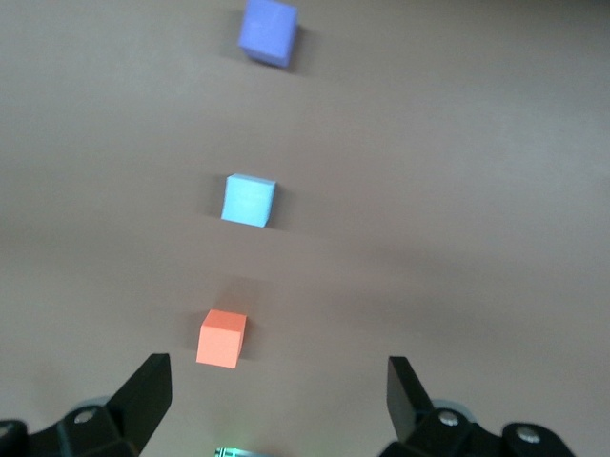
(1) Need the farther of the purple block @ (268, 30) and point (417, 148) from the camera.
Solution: point (417, 148)
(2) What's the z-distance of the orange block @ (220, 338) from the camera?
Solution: 0.556 m
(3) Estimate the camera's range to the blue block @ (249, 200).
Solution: 0.505 m
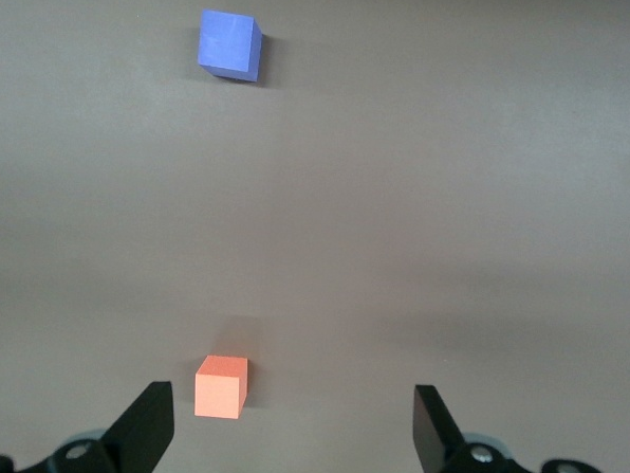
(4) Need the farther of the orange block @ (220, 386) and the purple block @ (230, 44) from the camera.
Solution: the orange block
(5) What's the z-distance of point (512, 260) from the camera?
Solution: 0.567 m
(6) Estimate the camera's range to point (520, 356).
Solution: 0.591 m
